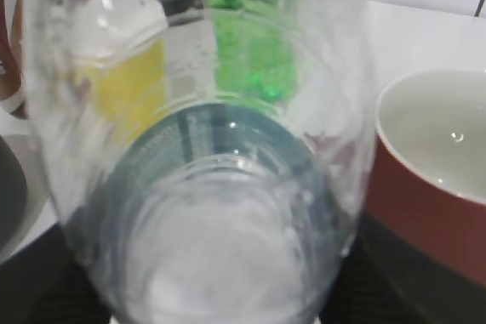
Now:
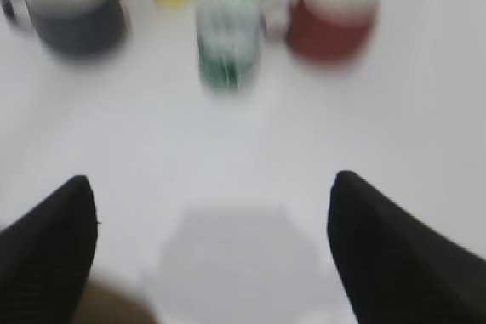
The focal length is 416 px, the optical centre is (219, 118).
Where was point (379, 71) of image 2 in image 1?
out of view
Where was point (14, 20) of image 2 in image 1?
out of view
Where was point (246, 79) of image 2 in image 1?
out of view
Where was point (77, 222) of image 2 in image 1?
on the gripper
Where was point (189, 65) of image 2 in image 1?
out of view
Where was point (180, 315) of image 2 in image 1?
out of view
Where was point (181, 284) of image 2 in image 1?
out of view
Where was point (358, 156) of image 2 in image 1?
out of view
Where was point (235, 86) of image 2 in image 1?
out of view
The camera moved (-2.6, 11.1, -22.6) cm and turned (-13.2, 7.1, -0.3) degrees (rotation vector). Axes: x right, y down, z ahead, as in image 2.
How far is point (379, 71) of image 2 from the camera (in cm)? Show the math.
In image 1: out of view, so can't triangulate
Depth by eye ≈ 39.7 cm
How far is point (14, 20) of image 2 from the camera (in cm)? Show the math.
In image 1: out of view, so can't triangulate
Depth by eye ≈ 42.9 cm
